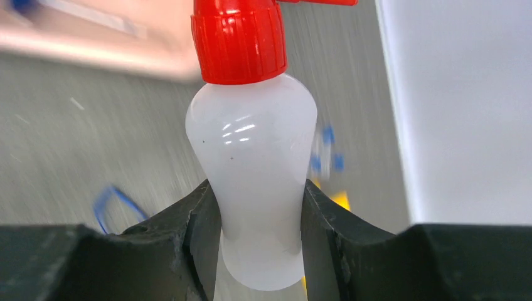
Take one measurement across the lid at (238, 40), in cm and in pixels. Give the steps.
Real size ≈ 3.1 cm
Opposite edges: (195, 43), (284, 38)
Size in pixels = sqrt((284 - 195)^2 + (43 - 38)^2) = 89 px
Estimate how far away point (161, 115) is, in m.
0.39
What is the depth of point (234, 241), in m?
0.13
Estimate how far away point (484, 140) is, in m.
0.42
